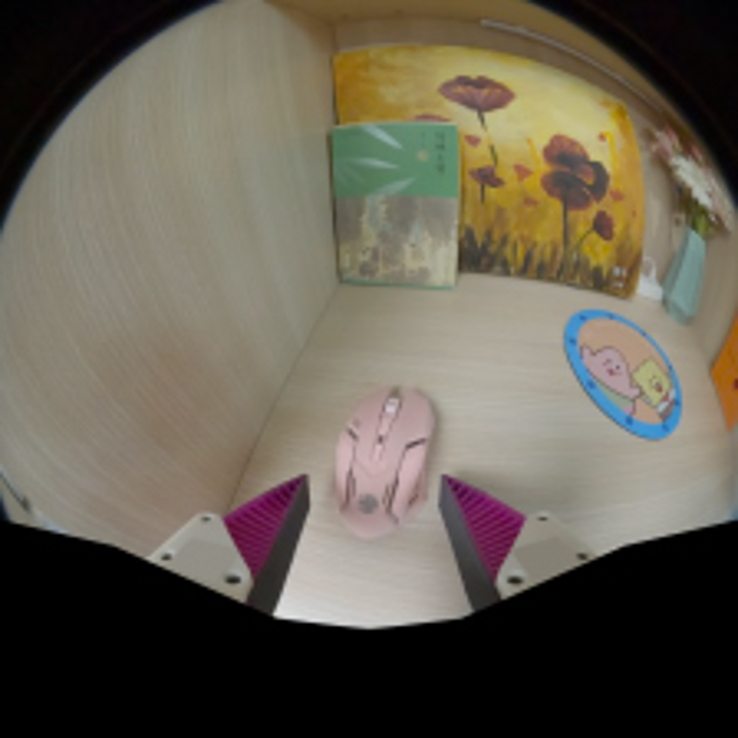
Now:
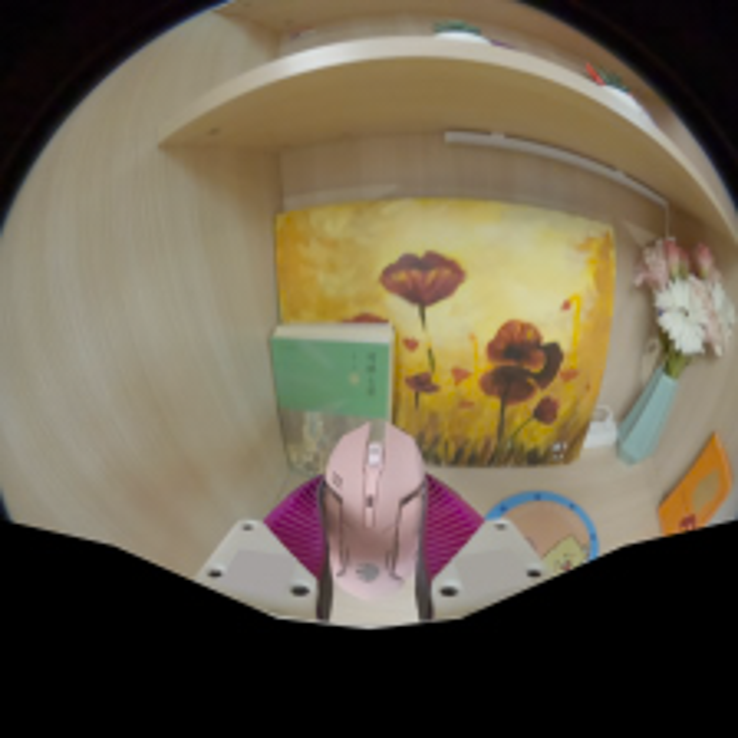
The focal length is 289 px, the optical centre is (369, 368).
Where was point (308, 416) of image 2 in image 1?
[368, 202]
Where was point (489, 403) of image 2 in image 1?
[552, 204]
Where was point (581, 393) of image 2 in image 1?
[630, 218]
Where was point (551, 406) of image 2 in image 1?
[607, 222]
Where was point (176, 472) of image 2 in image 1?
[224, 182]
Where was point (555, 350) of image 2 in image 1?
[601, 170]
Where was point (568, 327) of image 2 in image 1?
[607, 154]
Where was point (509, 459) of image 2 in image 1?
[576, 275]
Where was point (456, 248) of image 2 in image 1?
[503, 78]
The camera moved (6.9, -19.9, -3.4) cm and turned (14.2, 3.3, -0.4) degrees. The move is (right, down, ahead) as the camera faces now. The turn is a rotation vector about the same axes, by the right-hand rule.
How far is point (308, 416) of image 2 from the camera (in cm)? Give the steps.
Match in image 1: (368, 202)
Lens distortion: too large to triangulate
Depth by eye ≈ 41.1 cm
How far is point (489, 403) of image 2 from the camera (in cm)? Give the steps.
Match in image 1: (552, 204)
Lens distortion: too large to triangulate
Depth by eye ≈ 38.8 cm
